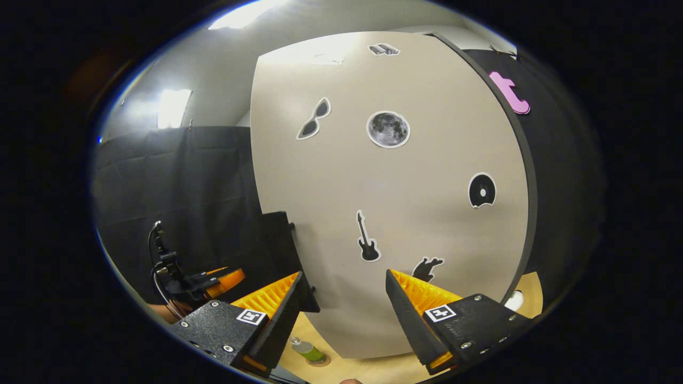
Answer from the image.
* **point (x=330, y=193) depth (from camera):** 187 mm
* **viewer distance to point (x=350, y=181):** 172 mm
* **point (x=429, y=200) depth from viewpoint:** 135 mm
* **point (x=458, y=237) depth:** 124 mm
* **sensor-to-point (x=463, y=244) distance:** 121 mm
